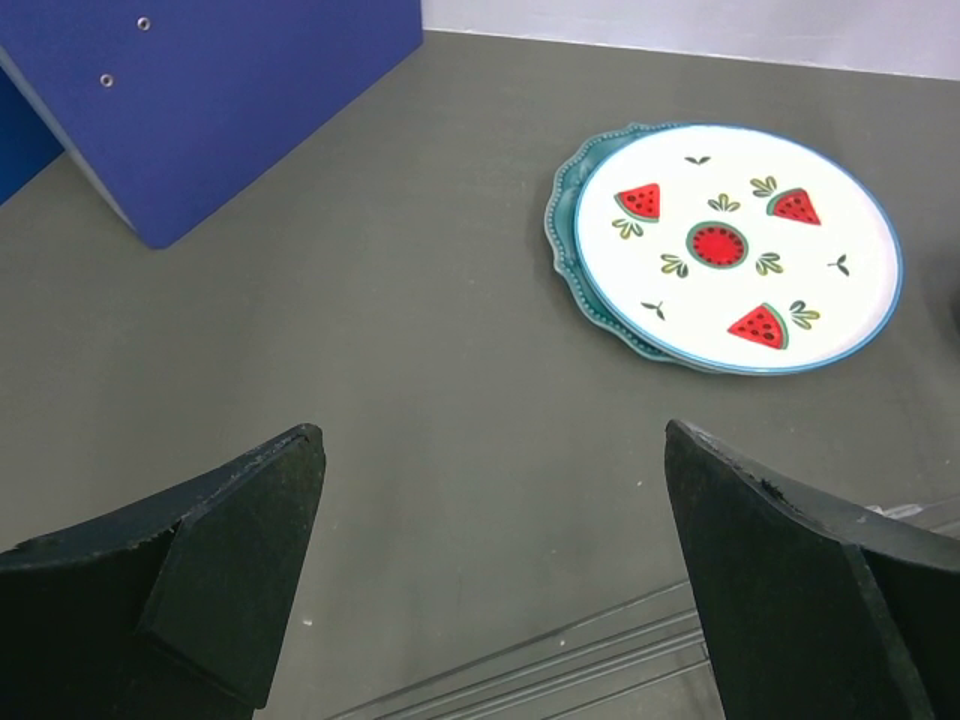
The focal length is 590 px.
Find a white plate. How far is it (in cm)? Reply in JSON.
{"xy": [731, 246], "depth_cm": 38.6}
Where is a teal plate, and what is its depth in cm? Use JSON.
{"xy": [597, 149], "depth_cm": 42.1}
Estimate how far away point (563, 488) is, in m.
0.333
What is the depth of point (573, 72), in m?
0.494
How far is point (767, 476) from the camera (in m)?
0.105
